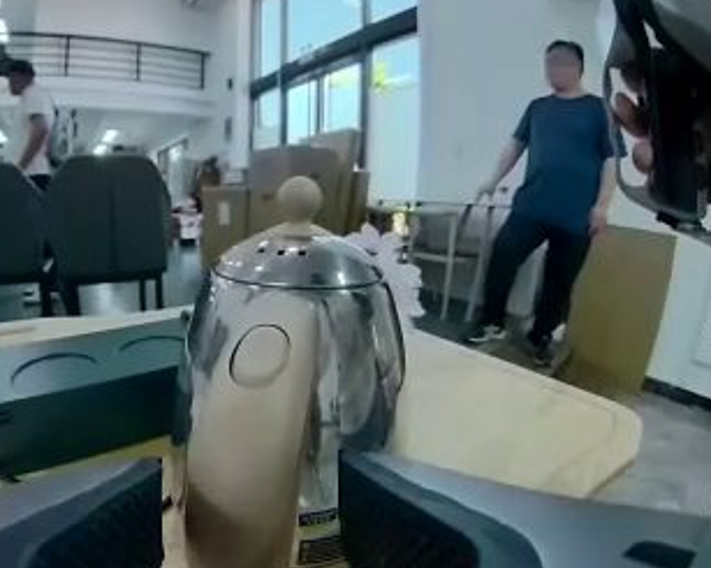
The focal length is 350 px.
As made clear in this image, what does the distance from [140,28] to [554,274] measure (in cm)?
665.7

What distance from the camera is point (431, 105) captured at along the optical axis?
3014mm

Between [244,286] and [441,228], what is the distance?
2.844 metres

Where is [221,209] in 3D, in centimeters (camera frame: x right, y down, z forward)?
(-107.7, -62.2, 268.1)

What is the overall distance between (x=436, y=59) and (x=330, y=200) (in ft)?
5.521

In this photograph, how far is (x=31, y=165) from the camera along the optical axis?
1428 millimetres

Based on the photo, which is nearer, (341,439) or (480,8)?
(341,439)

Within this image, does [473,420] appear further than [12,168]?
No

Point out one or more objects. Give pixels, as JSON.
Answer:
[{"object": "kettle", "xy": [304, 351]}, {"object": "handle", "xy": [248, 467]}]

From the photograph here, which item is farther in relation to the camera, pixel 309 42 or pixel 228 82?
pixel 228 82

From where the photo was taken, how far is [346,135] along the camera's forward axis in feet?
8.696

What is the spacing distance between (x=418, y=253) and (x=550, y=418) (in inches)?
84.36

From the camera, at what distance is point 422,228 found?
117.71 inches

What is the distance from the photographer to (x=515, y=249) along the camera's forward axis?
1.937m

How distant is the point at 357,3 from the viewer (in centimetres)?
364.4

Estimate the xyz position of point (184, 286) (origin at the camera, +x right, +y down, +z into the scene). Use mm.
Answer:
(-1692, 25, 3197)

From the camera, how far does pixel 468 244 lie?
2.718 metres

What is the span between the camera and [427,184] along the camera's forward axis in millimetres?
3203
